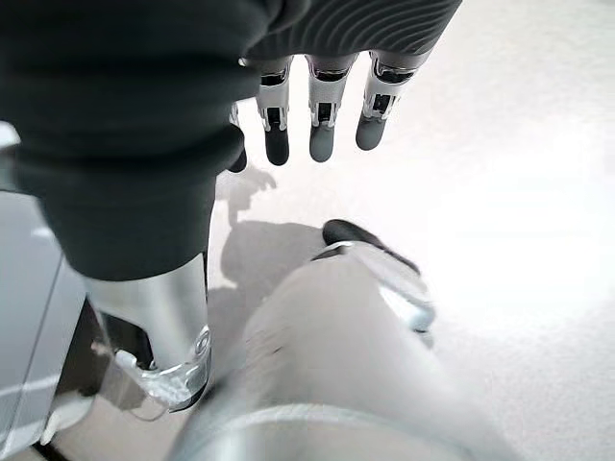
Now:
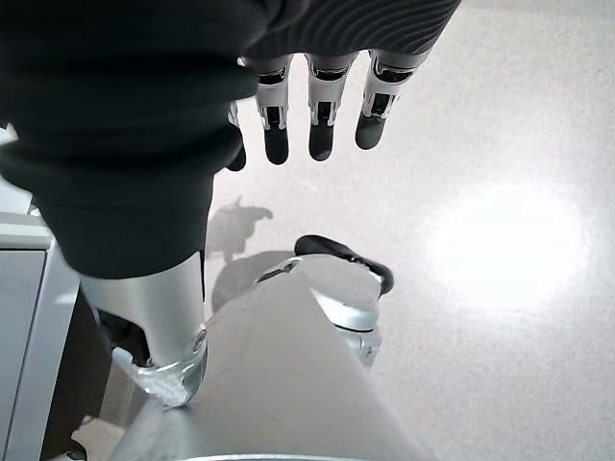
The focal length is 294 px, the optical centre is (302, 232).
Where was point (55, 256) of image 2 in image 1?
hidden
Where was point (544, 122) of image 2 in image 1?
[606, 135]
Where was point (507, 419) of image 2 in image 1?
[501, 423]
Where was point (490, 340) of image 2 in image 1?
[500, 348]
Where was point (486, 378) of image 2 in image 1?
[489, 383]
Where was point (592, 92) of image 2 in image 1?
out of view
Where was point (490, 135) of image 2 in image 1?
[546, 140]
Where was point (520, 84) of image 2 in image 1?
[590, 88]
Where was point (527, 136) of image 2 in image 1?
[585, 147]
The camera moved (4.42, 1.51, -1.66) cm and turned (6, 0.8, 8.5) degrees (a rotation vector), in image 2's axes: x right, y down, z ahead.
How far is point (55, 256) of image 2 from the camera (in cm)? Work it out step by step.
Same point in image 1: hidden, so can't triangulate
Estimated depth ≈ 53.1 cm
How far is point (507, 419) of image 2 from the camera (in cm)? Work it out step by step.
Same point in image 1: (501, 423)
Lens distortion: small
Without the rotation = (501, 423) rotated by (-6, -0.8, -8.5) degrees = (539, 433)
Shift in x = 539 − 507 = 32 px
Pixels from centre = 539 − 302 = 237 px
Depth = (focal length × move right − pixels from centre × move ahead) / shift = (294 × 4.42 − 237 × (-1.66)) / 32 = (1299.48 − (-393.42)) / 32 = 1692.9 / 32 = 52.9 cm
